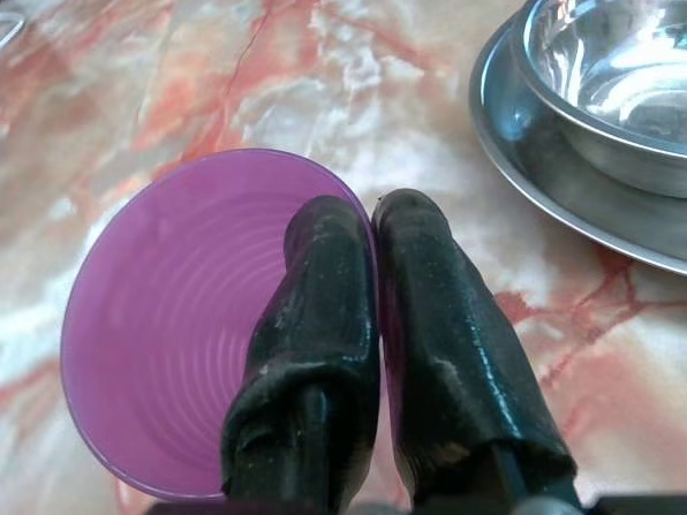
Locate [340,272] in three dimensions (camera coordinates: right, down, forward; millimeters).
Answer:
(0, 2, 67)

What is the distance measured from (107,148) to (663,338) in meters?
0.333

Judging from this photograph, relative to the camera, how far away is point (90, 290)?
0.123 m

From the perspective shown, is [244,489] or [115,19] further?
[115,19]

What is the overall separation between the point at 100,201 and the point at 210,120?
0.085m

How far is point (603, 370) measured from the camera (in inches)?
6.12

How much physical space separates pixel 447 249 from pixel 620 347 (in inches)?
4.69

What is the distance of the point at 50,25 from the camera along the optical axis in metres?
0.496

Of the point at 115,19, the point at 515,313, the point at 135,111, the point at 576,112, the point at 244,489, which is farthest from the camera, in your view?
the point at 115,19

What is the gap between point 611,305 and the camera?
16.7cm

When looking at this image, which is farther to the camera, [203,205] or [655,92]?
[655,92]

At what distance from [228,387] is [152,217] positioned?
0.172 feet

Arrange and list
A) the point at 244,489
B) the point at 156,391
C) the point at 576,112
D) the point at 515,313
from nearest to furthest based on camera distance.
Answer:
1. the point at 244,489
2. the point at 156,391
3. the point at 576,112
4. the point at 515,313

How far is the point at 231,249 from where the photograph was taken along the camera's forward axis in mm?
137

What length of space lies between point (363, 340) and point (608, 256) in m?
0.152

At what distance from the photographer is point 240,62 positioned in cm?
34.4

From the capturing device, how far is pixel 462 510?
0.167 ft

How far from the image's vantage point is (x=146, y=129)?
1.053 ft

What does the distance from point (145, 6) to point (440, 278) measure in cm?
51.9

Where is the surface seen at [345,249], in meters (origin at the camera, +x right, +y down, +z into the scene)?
(0.000, -0.001, 0.072)

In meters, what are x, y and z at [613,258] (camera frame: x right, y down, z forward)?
(0.103, 0.000, 0.176)

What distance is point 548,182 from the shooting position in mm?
193

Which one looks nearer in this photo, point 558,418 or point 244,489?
point 244,489
